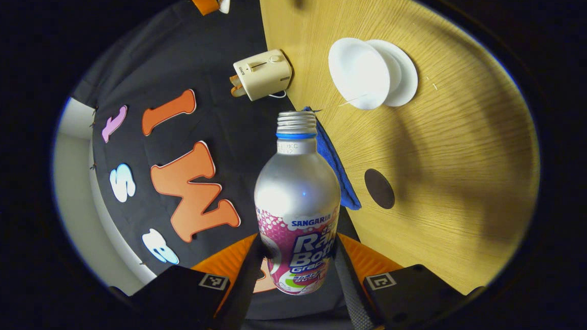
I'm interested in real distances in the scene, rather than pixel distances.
Euclidean distance the point at 296,219 to the point at 398,104	15 cm
viewer distance to the point at 296,219	8 cm
distance from camera to the point at 326,80	28 cm
camera depth of the point at 308,105	45 cm
farthest of the point at 398,104 and the point at 221,101	The point at 221,101
the point at 199,161 z-depth	52 cm
the point at 175,149 z distance from camera	52 cm
